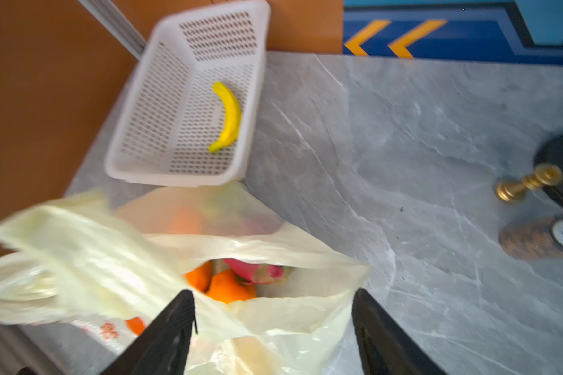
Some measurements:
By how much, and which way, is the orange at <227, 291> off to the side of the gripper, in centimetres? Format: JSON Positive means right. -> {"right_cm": -6.4}
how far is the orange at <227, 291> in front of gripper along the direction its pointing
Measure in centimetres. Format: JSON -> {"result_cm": 13.4}
